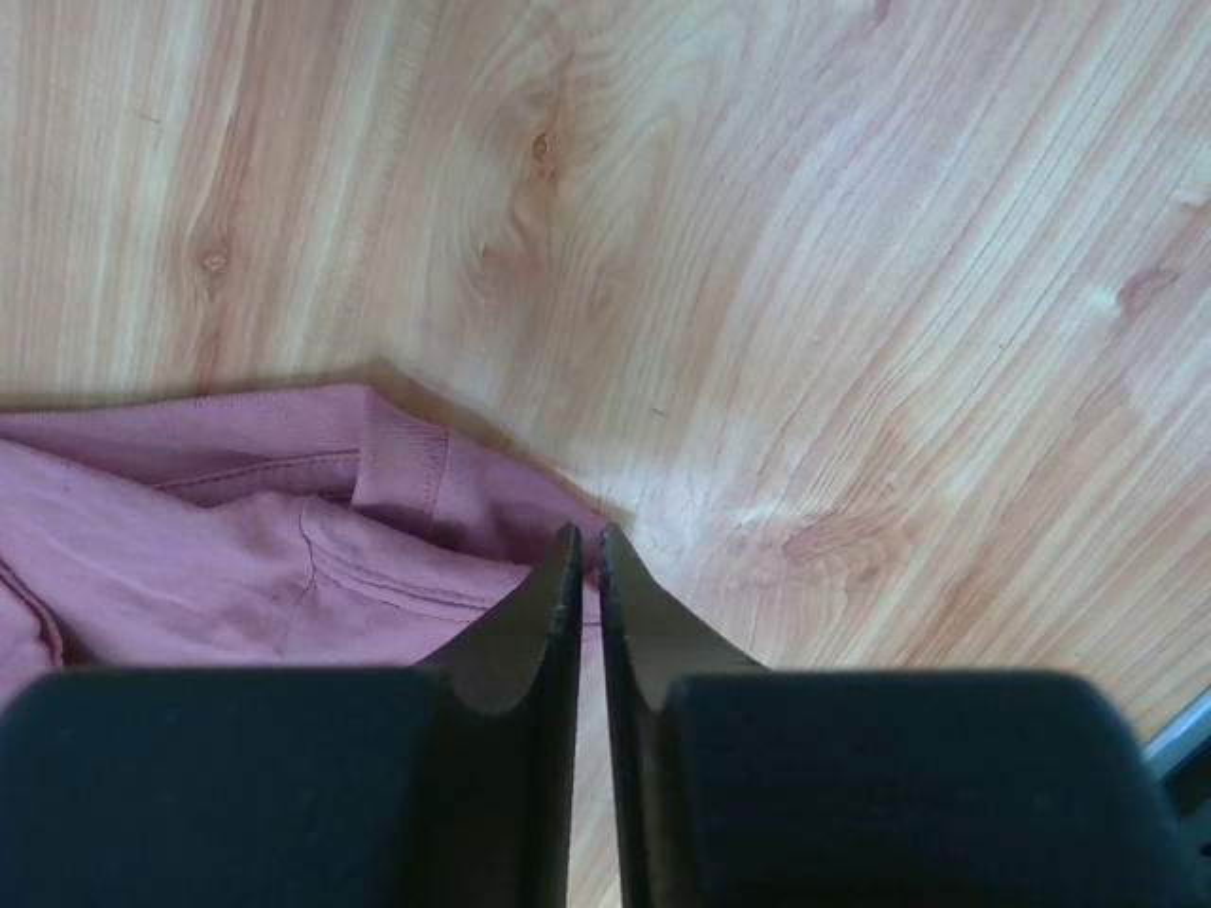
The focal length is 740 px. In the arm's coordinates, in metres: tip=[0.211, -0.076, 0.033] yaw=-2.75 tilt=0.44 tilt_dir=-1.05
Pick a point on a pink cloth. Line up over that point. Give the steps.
Pink cloth: at (275, 528)
Spot straight below the gripper: (598, 500)
Offset right in the image ≈ -0.072 m
Offset up in the image ≈ -0.003 m
Image right, in the arm's axes = (cos(yaw), sin(yaw)) = (cos(-2.75), sin(-2.75)) = (-0.924, -0.382)
Image up, in the arm's axes = (-sin(yaw), cos(yaw)) = (0.382, -0.924)
Move = offset right · image right + offset up · image up = -0.072 · (-0.924, -0.382) + (-0.003) · (0.382, -0.924) = (0.065, 0.030) m
New position = tip + move = (0.211, -0.076) + (0.065, 0.030) = (0.276, -0.046) m
Distance to move = √(0.065² + 0.030²) = 0.072 m
Lined up before the move (within 0.02 m)? 0.072 ≥ 0.02, so no
